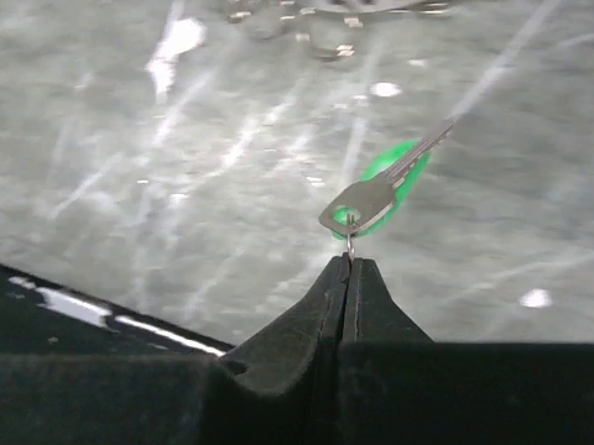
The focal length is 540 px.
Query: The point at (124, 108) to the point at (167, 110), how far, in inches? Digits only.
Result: 0.7
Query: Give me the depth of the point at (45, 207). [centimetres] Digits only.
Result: 25.4
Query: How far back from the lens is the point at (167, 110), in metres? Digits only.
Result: 0.223
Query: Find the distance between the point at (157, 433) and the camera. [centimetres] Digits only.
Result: 3.3
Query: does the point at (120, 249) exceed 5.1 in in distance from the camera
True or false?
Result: true
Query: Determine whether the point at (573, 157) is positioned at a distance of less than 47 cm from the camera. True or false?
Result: true
